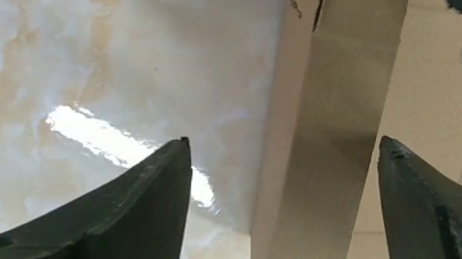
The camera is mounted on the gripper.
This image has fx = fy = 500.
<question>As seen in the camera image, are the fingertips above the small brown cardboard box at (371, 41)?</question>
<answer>No.</answer>
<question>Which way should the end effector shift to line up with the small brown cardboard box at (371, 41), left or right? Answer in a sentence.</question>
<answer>Relative to the gripper, the small brown cardboard box at (371, 41) is on the right.</answer>
